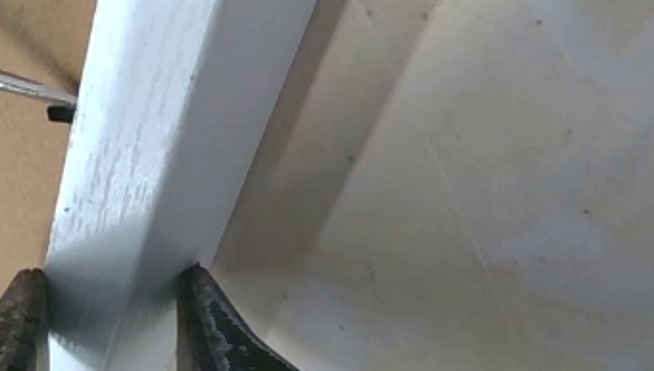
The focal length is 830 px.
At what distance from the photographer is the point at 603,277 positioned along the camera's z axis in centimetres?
11.3

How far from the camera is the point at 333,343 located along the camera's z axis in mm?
143

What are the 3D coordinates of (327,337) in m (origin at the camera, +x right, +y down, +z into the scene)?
(-0.001, 0.025, 0.143)

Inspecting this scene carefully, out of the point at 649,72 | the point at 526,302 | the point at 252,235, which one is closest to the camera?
the point at 649,72

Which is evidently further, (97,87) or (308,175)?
(308,175)

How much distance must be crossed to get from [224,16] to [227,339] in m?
0.04

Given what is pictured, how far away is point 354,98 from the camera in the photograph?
12.0cm

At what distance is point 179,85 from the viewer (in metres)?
0.10

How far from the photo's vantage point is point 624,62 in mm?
100

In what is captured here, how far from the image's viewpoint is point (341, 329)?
141mm

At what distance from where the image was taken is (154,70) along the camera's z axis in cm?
10.4

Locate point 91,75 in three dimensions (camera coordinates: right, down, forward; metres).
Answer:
(-0.032, -0.015, 0.109)

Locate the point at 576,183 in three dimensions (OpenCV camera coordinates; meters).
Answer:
(0.029, 0.000, 0.109)

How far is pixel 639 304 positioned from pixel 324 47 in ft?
0.17

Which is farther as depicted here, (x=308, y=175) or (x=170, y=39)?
(x=308, y=175)

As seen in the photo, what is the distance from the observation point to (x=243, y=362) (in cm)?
9.9

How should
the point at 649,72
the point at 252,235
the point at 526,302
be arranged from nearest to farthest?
1. the point at 649,72
2. the point at 526,302
3. the point at 252,235

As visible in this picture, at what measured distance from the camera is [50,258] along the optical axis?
12.9cm

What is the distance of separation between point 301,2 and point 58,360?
76 millimetres

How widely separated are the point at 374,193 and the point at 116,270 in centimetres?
4.0

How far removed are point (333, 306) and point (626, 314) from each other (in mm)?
44
